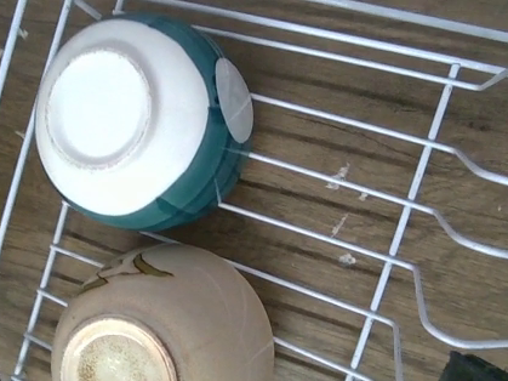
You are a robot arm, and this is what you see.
If the robot picked up the bowl at (x=143, y=126), which horizontal direction would it need to carry it to reach the dish rack at (x=441, y=70)?
[1] right
[2] left
Answer:
1
Is the bowl at (x=143, y=126) thinner than 4.7cm in width?
[1] No
[2] Yes
Answer:
1
